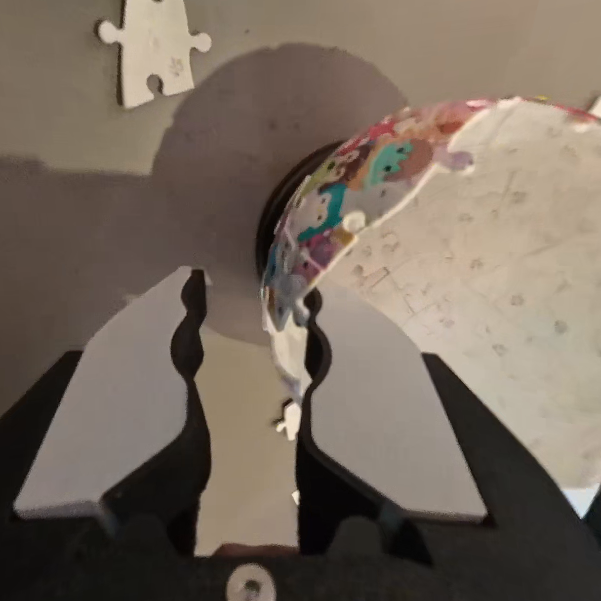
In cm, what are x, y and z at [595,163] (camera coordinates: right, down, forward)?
(8.6, -4.0, 13.3)

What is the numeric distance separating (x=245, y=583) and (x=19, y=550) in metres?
0.032

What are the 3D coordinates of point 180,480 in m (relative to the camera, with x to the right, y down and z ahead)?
(-0.021, 0.031, 0.067)

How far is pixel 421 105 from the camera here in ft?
0.625

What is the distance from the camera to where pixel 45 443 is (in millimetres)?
65

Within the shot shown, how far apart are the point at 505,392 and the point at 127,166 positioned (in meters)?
0.175

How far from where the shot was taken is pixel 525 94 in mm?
215

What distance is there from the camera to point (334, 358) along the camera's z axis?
92mm

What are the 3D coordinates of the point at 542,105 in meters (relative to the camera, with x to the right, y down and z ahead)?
(0.059, -0.048, 0.111)

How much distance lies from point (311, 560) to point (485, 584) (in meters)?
0.023

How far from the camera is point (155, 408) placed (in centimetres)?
7.4

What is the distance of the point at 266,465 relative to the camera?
25.4 centimetres

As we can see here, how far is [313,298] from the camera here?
4.57 inches

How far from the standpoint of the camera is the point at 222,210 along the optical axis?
0.169 m

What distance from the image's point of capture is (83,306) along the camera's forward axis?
0.159m
